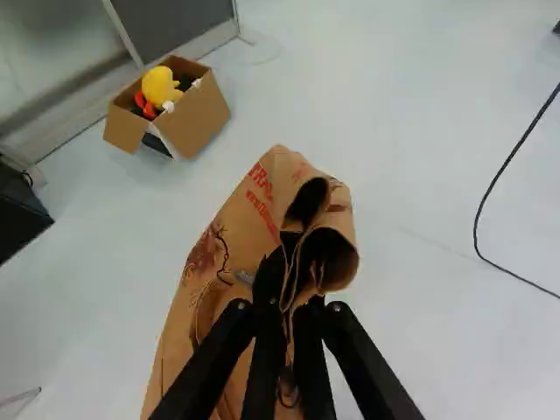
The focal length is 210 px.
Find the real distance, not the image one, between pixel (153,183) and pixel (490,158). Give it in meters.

It comes to 1.999 m.

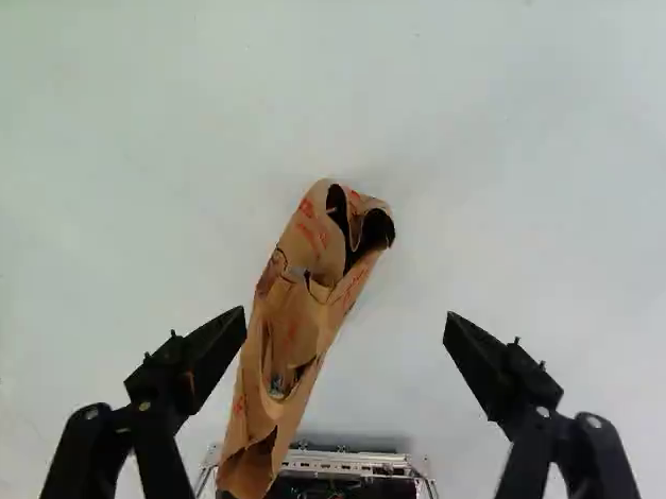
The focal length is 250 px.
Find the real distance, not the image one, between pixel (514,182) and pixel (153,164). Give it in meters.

It comes to 0.755 m.

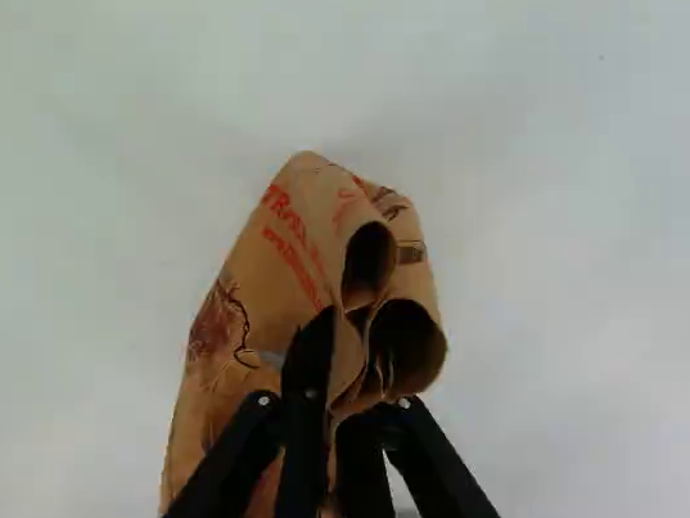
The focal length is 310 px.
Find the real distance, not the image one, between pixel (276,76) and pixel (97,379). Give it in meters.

It comes to 0.564 m.

